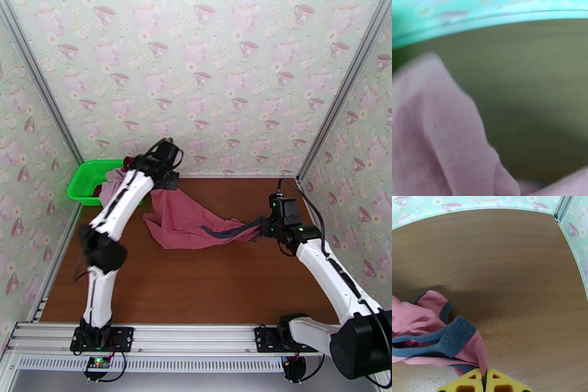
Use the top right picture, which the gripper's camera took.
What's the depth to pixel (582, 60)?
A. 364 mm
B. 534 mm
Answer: A
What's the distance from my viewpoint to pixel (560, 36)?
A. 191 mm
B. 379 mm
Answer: B
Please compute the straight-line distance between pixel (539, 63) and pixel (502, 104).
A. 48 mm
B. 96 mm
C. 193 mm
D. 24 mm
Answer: B
